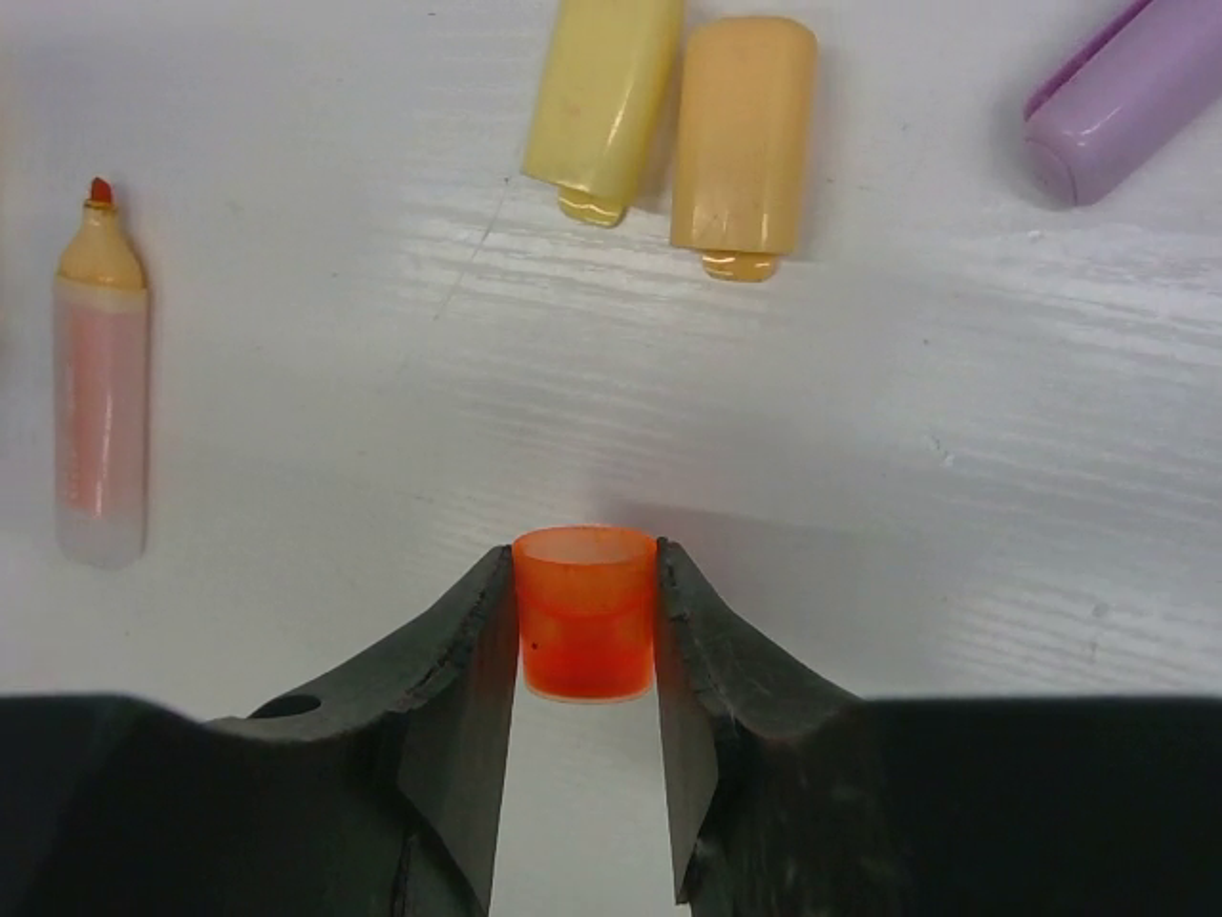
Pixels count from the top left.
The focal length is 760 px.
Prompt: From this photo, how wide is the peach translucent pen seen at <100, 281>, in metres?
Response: about 0.024 metres

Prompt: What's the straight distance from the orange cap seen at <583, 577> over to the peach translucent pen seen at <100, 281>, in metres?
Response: about 0.154 metres

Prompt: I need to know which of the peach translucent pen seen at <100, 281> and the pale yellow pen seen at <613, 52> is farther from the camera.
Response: the peach translucent pen

